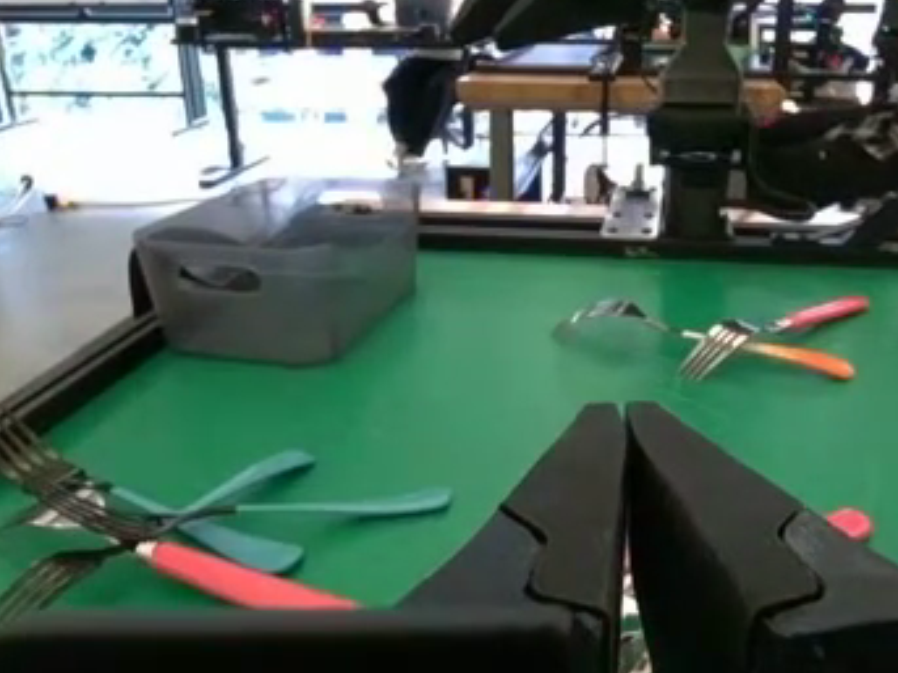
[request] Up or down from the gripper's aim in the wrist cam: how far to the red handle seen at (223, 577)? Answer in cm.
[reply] down 16.7 centimeters
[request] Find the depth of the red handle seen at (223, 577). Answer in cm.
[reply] approx. 33.8 centimeters
